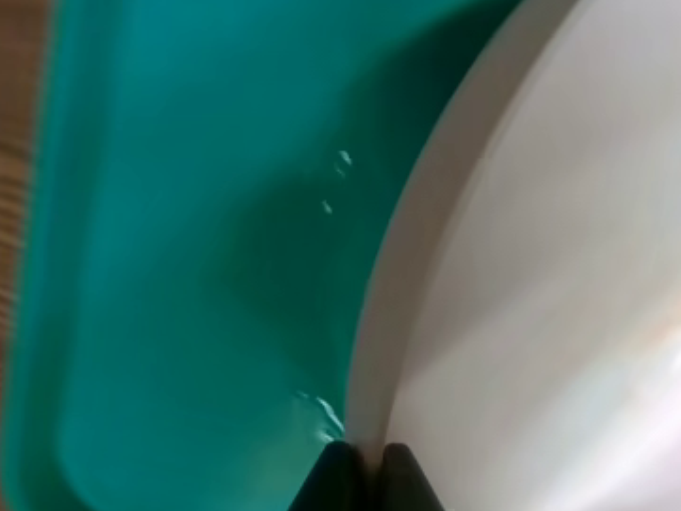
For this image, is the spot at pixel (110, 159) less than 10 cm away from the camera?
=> no
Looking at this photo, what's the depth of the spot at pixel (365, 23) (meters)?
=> 0.192 m
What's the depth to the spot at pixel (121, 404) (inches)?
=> 9.0 in
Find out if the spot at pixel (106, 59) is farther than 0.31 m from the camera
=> no
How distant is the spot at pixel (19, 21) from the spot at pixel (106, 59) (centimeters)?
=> 3.3 cm
